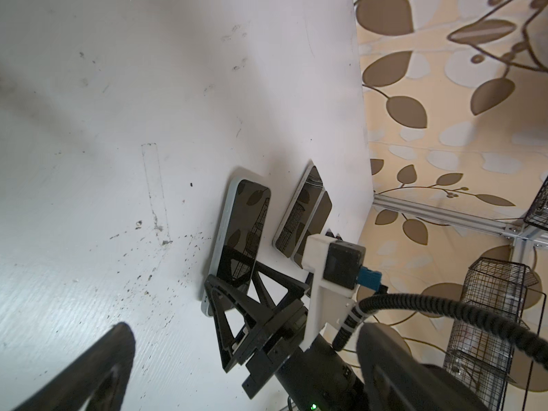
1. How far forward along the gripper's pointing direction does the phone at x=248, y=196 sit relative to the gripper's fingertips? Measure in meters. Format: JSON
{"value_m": 0.179}
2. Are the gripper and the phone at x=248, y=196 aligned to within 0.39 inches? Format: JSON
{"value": false}
